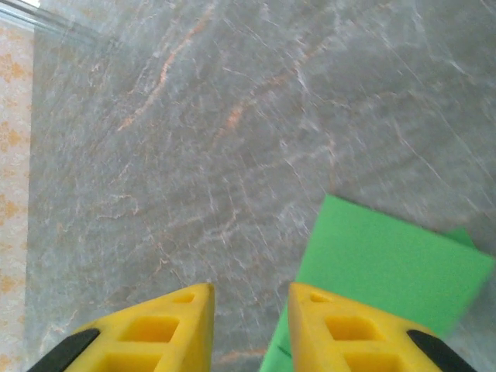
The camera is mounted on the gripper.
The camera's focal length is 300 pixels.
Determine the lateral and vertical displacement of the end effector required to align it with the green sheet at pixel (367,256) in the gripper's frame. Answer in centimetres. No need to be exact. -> 6 centimeters to the right, 3 centimeters down
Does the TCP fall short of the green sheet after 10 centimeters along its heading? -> no
